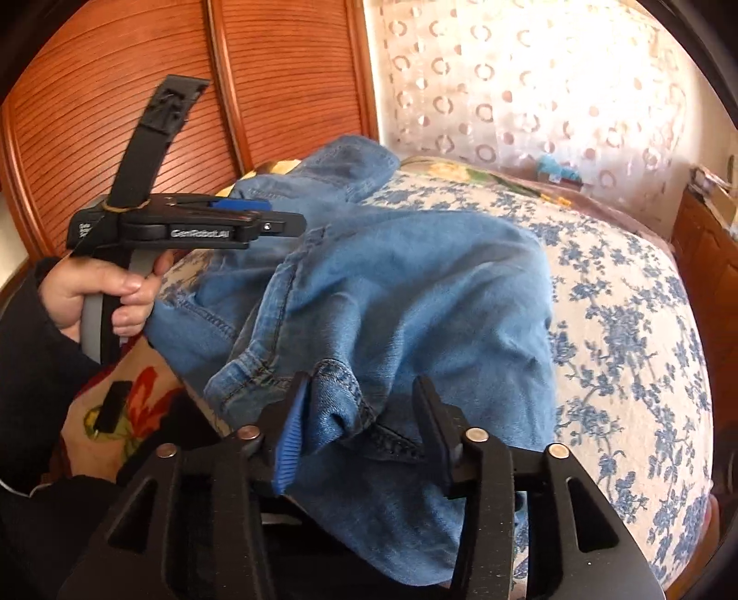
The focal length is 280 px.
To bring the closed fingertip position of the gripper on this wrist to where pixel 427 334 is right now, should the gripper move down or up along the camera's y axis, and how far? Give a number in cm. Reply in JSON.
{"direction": "up", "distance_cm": 2.0}

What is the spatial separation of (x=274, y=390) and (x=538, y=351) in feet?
0.506

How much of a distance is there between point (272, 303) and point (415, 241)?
11.9 cm

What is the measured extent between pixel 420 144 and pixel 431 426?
2334mm

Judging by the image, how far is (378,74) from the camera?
169.9cm

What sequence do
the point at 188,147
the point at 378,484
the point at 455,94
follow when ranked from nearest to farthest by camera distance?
the point at 378,484
the point at 188,147
the point at 455,94

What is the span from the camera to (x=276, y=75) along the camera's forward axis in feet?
2.357

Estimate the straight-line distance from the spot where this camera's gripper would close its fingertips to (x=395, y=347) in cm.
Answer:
2.8

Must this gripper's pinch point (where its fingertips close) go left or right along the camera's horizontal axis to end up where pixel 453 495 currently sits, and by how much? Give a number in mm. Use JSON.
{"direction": "right", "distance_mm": 24}

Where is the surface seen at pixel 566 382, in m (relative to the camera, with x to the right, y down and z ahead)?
(0.149, 0.056, 0.161)

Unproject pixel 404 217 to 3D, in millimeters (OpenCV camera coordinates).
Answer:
(39, -78, 241)

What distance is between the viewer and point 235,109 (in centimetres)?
67.0

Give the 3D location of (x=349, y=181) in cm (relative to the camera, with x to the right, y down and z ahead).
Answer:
(-1.6, -17.4, 37.3)

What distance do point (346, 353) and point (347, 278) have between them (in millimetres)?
71

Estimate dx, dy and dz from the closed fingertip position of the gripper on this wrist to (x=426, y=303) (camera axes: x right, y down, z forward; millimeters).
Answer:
(38, -38, 35)

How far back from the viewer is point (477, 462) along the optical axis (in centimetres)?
6.6

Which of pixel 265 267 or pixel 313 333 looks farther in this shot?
pixel 265 267

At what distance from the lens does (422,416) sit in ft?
0.310

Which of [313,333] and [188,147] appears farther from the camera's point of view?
[188,147]

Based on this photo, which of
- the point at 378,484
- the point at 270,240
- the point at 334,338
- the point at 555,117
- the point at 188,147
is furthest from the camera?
the point at 555,117

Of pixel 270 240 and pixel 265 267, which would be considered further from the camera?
pixel 270 240

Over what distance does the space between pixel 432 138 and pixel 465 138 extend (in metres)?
0.263

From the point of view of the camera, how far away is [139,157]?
0.108 meters

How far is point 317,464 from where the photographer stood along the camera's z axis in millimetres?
131

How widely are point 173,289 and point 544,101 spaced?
2.134 metres

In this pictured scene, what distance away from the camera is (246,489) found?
0.053 metres

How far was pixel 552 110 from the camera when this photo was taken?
1.200 meters
